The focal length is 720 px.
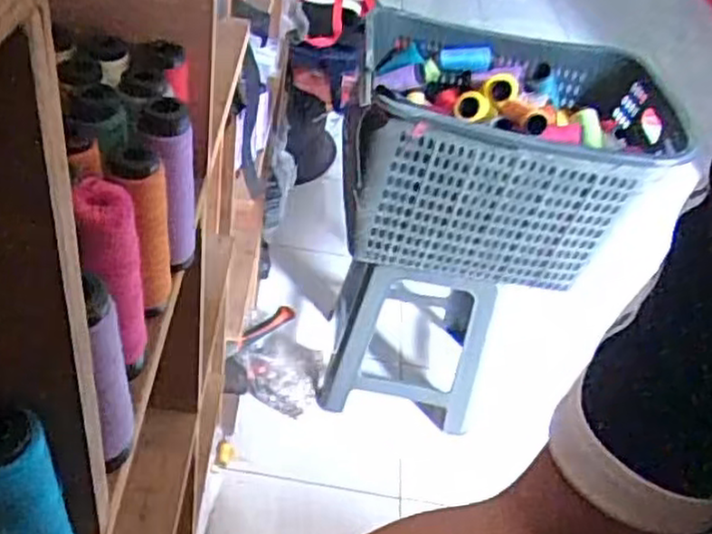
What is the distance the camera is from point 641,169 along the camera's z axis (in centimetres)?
120.0

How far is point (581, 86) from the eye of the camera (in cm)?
150.4

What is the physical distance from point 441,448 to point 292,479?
35.9 cm

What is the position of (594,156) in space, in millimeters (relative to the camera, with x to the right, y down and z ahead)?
(363, -168, 1191)

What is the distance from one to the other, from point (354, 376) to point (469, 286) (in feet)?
1.45

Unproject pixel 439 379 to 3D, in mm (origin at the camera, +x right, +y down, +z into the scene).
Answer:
(202, 280, 1810)

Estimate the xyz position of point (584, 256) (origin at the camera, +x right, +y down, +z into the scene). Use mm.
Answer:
(397, -15, 1338)

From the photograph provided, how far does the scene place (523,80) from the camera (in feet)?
4.74

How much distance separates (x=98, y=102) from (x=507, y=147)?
2.807ft

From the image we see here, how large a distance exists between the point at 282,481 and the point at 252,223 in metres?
0.55

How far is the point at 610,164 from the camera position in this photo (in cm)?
119.6

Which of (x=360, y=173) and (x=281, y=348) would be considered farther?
(x=281, y=348)

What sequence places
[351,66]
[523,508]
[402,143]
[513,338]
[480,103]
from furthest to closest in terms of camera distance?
[351,66] → [513,338] → [480,103] → [402,143] → [523,508]

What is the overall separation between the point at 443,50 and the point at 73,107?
110.9cm

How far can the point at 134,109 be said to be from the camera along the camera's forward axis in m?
0.45

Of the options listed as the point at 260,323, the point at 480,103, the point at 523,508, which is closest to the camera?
the point at 523,508

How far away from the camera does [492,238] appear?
131.2 cm

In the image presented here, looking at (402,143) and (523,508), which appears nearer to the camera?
(523,508)

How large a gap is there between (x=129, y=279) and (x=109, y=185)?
0.05 meters

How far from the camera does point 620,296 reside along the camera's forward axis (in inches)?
55.62

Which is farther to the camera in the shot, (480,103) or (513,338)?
(513,338)

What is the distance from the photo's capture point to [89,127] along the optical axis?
42.7 cm

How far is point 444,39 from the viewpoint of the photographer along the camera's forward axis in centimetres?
145.9
